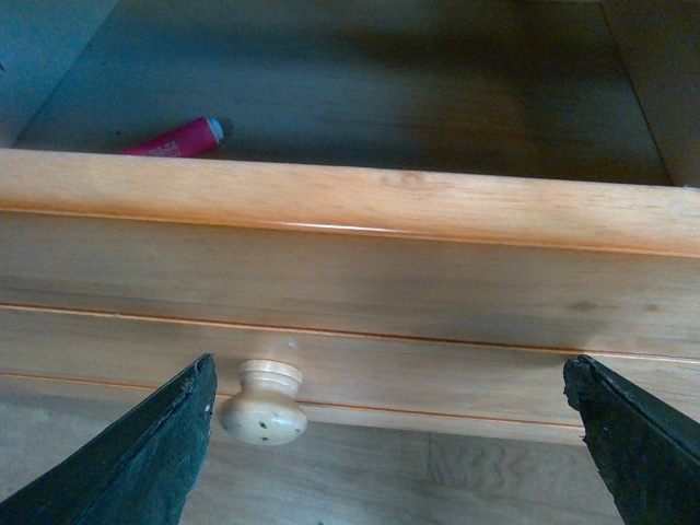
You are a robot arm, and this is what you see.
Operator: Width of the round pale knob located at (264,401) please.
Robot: 18 millimetres
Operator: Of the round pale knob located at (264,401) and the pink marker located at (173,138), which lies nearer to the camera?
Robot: the round pale knob
